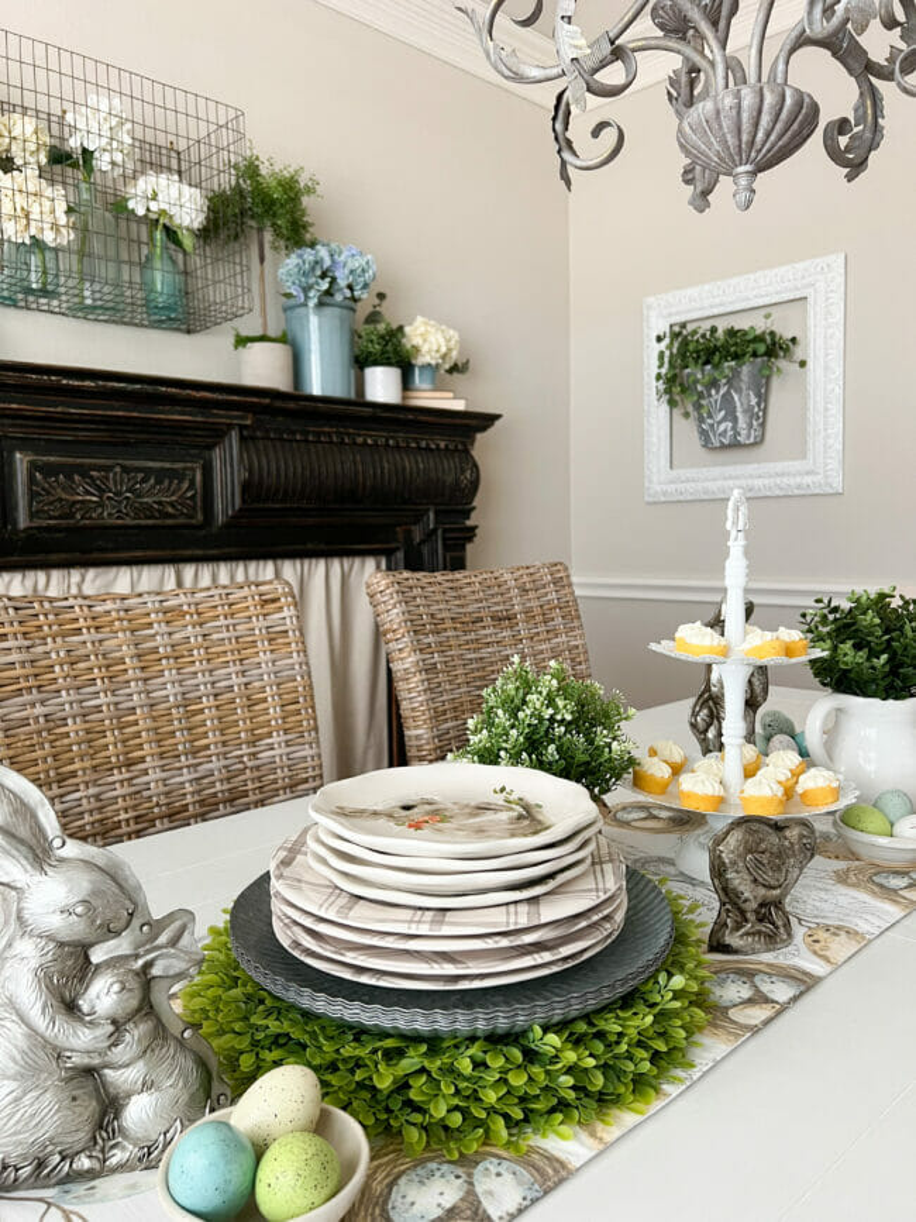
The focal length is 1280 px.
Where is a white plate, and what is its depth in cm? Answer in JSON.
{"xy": [443, 939], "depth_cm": 98.1}
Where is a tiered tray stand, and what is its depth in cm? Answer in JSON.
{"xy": [733, 705], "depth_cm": 137.0}
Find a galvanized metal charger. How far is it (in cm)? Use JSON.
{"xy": [458, 1008], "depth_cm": 95.8}
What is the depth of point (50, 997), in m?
0.87
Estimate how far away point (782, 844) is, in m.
1.15
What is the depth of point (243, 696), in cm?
187.5
